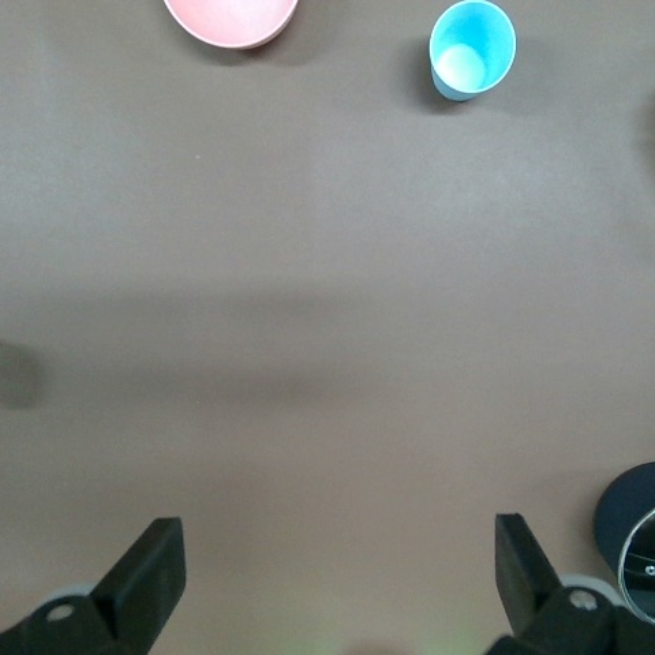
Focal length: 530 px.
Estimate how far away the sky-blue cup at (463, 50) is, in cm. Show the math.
Physical size ≈ 8.2 cm
Edges: (430, 50), (515, 50)
Apparent size = 515 - 430 = 85 px
Distance from the camera = focal length * physical size / apparent size = 530 * 8.2 / 85 = 51.1 cm
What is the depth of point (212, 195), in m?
0.57
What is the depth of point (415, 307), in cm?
59.1
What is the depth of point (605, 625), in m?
0.10
